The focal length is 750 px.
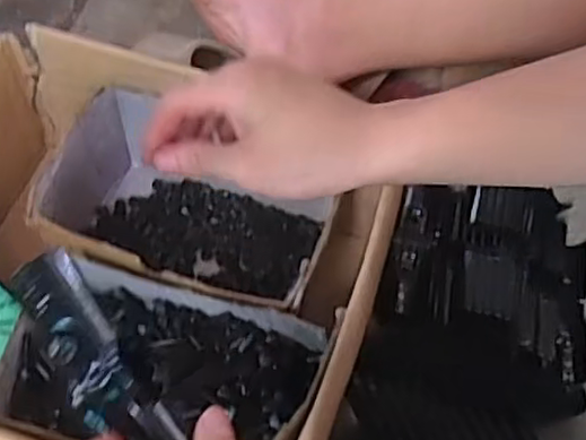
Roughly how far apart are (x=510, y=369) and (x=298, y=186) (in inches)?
10.46

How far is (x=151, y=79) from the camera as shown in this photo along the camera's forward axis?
1.910 ft

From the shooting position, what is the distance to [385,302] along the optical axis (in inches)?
22.89

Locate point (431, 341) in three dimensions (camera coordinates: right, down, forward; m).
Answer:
(0.106, 0.093, 0.574)

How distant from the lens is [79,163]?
0.591m

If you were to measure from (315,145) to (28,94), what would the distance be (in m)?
0.327

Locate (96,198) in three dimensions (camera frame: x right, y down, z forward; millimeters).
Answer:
(-169, -18, 636)

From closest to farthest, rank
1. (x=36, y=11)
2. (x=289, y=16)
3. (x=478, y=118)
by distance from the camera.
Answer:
(x=478, y=118) → (x=289, y=16) → (x=36, y=11)

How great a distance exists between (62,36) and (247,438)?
34.2 centimetres

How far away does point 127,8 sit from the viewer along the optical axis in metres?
0.804

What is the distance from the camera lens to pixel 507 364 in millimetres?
571

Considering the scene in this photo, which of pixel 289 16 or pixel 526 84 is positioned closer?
pixel 526 84

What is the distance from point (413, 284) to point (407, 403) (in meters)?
0.095

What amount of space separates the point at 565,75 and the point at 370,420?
0.890ft

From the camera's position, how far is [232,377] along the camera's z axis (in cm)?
47.6

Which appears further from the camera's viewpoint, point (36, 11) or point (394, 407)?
point (36, 11)

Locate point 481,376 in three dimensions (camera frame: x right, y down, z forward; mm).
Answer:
(143, 119, 569)

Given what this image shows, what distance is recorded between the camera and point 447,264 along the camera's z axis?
0.592 m

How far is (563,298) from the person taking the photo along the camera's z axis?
0.629 meters

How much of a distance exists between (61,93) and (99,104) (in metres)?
0.059

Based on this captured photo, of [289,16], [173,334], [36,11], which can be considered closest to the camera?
[173,334]

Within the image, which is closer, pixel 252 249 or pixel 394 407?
pixel 394 407

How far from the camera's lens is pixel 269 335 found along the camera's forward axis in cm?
51.5
